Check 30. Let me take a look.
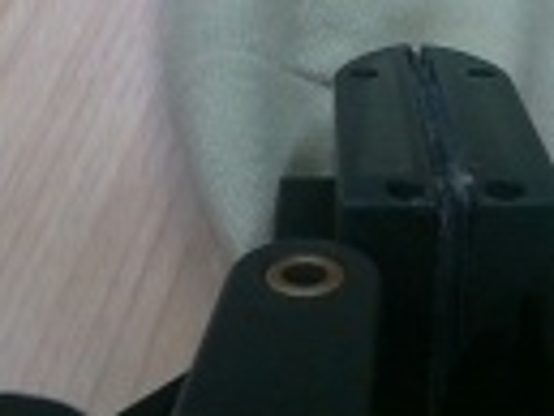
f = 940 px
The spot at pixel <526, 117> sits 87 millimeters from the camera.
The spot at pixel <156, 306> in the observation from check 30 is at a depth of 112 millimeters.
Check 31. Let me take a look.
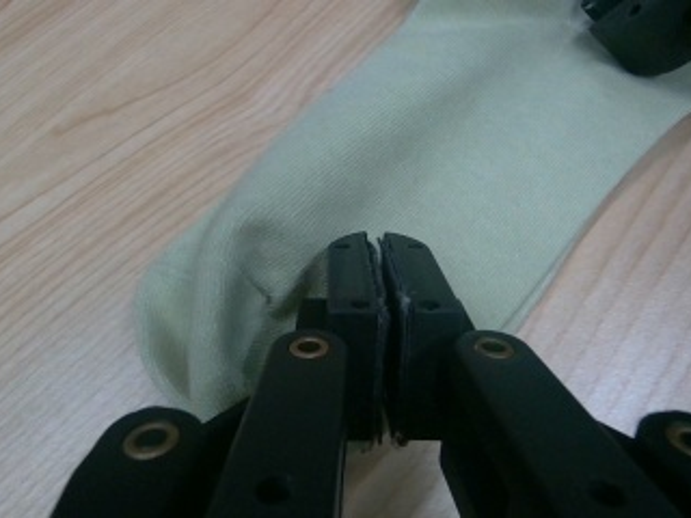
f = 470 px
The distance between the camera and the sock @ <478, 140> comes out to 116 millimeters.
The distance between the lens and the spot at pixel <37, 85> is 141 millimeters.
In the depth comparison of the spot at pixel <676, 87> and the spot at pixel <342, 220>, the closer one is the spot at pixel <342, 220>.
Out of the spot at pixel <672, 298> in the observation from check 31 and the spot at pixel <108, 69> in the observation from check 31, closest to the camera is the spot at pixel <672, 298> in the observation from check 31.
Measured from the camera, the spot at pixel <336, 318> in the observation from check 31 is 75 millimeters away.
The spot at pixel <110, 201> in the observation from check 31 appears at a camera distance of 125 millimeters.
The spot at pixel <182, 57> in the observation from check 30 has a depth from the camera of 105 millimeters.
